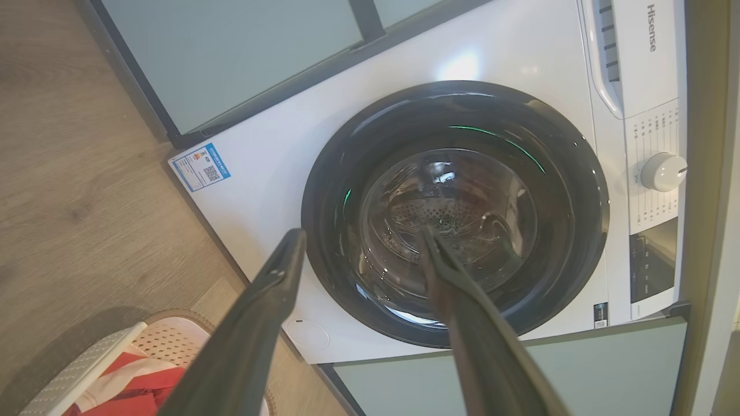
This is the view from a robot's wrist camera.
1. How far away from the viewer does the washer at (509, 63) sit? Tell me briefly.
Its depth is about 13.8 inches.
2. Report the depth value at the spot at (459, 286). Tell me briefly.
3.0 inches.
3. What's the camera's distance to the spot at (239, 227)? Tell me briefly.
About 22.1 inches.
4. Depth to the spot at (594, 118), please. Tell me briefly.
Roughly 15.1 inches from the viewpoint.
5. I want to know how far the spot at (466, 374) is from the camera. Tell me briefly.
2.6 inches.
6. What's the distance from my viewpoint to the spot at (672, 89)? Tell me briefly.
That's 14.3 inches.
